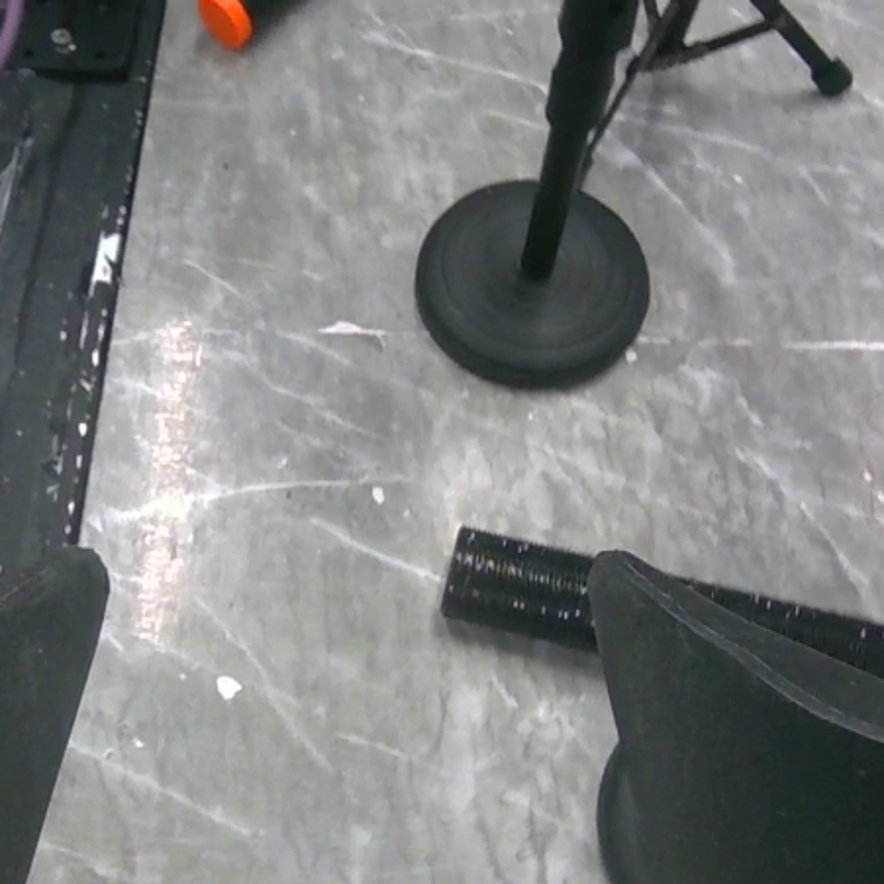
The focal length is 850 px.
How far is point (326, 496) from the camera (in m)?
0.39
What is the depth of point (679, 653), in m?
0.11
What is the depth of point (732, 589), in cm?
34.2
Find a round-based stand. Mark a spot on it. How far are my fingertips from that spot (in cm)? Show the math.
Where the fingertips would meet: pixel (339, 573), depth ≈ 14.9 cm
Round-based stand: pixel (532, 332), depth ≈ 40.0 cm
Ahead = object depth - fingertip depth = 40.0 - 14.9 = 25.1 cm
Right of the fingertips ≈ 8.1 cm
Down from the fingertips ≈ -8.2 cm
Distance = √(ahead² + right² + down²) = √(25.1² + 8.1² + (-8.2)²) = 27.6 cm
